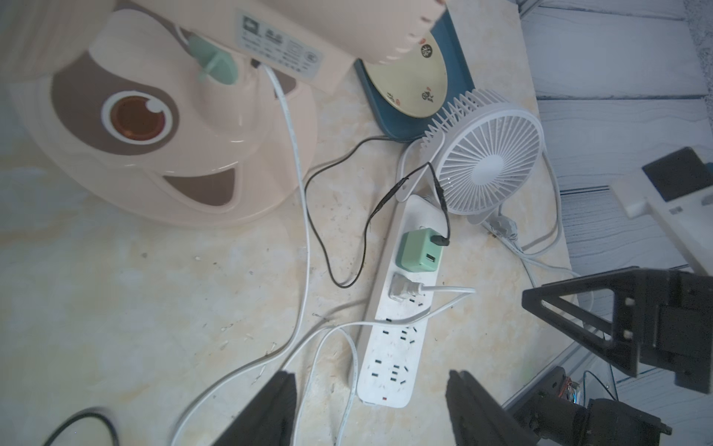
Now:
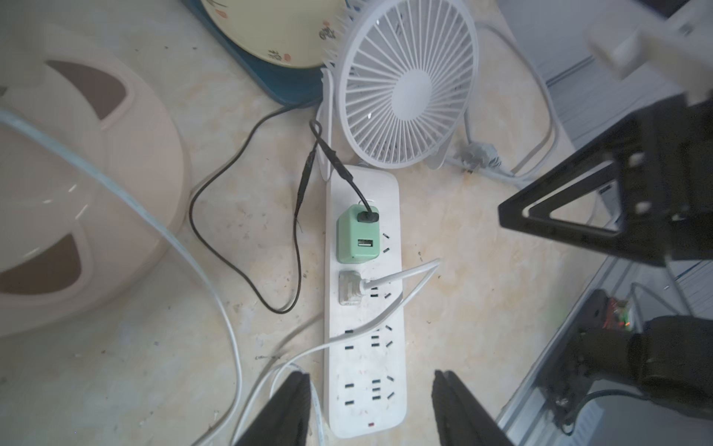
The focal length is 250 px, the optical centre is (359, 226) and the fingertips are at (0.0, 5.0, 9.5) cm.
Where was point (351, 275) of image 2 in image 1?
[403, 278]
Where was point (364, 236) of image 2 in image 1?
[431, 253]
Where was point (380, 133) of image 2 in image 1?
[455, 185]
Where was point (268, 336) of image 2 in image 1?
[325, 301]
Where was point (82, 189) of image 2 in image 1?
[254, 140]
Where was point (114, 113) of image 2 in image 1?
[289, 94]
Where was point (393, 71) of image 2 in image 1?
[484, 151]
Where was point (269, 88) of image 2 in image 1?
[381, 119]
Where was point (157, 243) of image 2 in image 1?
[283, 199]
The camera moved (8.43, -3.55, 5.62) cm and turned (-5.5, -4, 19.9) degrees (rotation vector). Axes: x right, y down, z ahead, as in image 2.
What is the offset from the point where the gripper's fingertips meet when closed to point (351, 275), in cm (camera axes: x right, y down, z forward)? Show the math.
In image 1: (403, 278)
Lens distortion: small
Corrected for the turn = (403, 278) rotated by (5.5, 4, -19.9) degrees = (431, 233)
Shift in x = 431 - 351 = 80 px
Pixels from centre = 431 - 359 = 72 px
Depth = (focal length × move right - pixels from centre × move ahead) / shift = (250 × 8.43 - 72 × 5.62) / 80 = (2107.5 - 404.64) / 80 = 1702.86 / 80 = 21.3 cm
Right of the camera ≈ -0.7 cm
Down from the camera ≈ 3.9 cm
From the fingertips = (right, down, depth) - fingertips = (-0.7, 3.9, 21.3) - (0.0, 5.0, 9.5) = (-0.7, -1.1, 11.8) cm
Between the fingers? no
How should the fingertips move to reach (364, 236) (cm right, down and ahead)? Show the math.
In image 1: (431, 253)
Lens distortion: small
Corrected for the turn = (431, 253) rotated by (5.5, 4, -19.9) degrees = (451, 200)
Shift in x = 451 - 364 = 87 px
Pixels from centre = 451 - 359 = 92 px
Depth = (focal length × move right - pixels from centre × move ahead) / shift = (250 × 8.43 - 92 × 5.62) / 87 = (2107.5 - 517.04) / 87 = 1590.46 / 87 = 18.3 cm
Right of the camera = (x - centre x) × depth / focal length = (364 - 359) × 18.3 / 250 = 0.4 cm
Down from the camera = (y - centre y) × depth / focal length = (236 - 226) × 18.3 / 250 = 0.7 cm
From the fingertips = (right, down, depth) - fingertips = (0.4, 0.7, 18.3) - (0.0, 5.0, 9.5) = (0.4, -4.3, 8.8) cm
Between the fingers? no
